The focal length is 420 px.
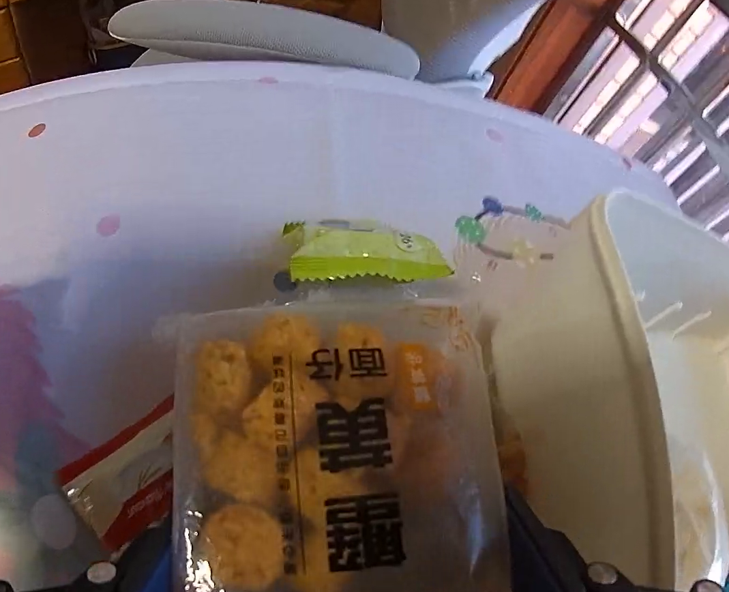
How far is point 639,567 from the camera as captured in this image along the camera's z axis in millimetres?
71

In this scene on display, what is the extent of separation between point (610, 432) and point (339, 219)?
15.1 cm

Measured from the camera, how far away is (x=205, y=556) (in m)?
0.073

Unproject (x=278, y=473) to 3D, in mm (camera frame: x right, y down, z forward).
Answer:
(-19, 39, 85)

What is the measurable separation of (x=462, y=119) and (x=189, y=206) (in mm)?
189

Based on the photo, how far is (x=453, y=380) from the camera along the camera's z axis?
103mm

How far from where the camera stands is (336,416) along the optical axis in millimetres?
93

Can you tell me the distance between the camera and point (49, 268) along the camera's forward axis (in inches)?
6.15

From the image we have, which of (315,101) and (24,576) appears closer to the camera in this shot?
(24,576)

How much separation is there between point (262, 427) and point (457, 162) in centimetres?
20.7

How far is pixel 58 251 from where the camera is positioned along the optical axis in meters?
0.161

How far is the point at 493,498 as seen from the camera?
0.086m

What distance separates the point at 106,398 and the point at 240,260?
0.082 metres

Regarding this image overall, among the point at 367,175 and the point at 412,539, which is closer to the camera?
the point at 412,539

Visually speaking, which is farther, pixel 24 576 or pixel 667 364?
pixel 667 364

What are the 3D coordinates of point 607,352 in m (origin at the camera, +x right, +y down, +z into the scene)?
(0.067, 0.013, 0.101)

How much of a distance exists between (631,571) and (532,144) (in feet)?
0.920

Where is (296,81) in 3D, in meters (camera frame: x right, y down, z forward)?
(-0.043, -0.145, 0.250)

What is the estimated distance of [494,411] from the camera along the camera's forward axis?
0.159 m

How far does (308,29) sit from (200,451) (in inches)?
11.70

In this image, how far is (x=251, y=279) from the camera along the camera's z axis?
176 mm

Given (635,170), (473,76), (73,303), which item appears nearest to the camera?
(73,303)

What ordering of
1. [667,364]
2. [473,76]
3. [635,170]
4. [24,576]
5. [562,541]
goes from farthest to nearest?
[473,76]
[635,170]
[667,364]
[24,576]
[562,541]
